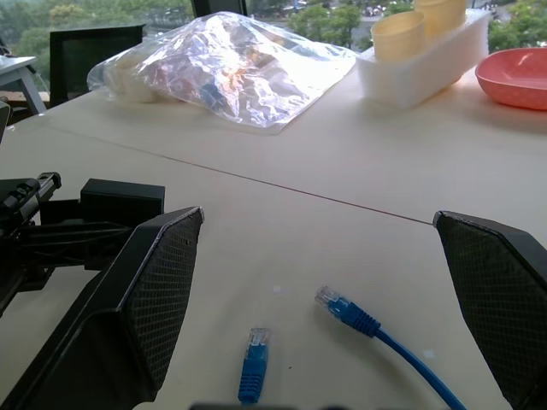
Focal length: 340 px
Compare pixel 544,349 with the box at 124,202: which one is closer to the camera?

pixel 544,349

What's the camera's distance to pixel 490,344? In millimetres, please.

roughly 74 mm

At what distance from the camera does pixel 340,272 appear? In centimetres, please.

roughly 22.1 cm

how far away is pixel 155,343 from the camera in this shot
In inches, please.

roughly 2.6 in

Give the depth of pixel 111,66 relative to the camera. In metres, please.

roughly 0.550 m

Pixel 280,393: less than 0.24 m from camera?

yes

